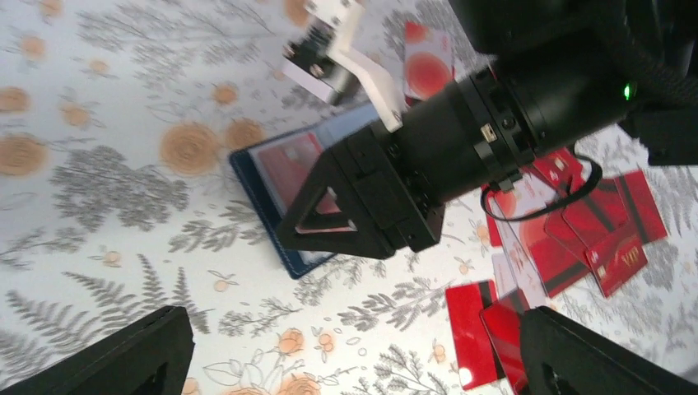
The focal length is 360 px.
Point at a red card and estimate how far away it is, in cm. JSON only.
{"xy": [616, 258], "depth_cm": 38.3}
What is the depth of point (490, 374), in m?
0.308
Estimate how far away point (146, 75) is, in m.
0.271
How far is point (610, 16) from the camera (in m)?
0.123
